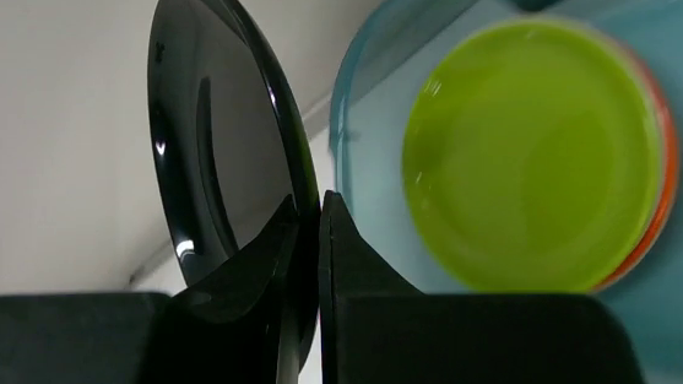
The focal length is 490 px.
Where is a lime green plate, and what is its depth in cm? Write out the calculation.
Position in the image: (534, 156)
Edge pixels: (401, 154), (678, 154)
Apparent span = 678 - 401 = 277 px
Actual span ~ 14.4 cm
Depth = focal length * actual span / apparent span = 490 * 14.4 / 277 = 25.5 cm
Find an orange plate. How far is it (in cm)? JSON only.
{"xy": [671, 165], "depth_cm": 20.8}
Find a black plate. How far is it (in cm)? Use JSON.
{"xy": [227, 176], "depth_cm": 20.0}
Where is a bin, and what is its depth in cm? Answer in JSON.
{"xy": [429, 41], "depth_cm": 30.3}
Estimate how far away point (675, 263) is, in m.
0.237
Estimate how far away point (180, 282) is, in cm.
70.7
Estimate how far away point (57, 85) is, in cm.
36.2
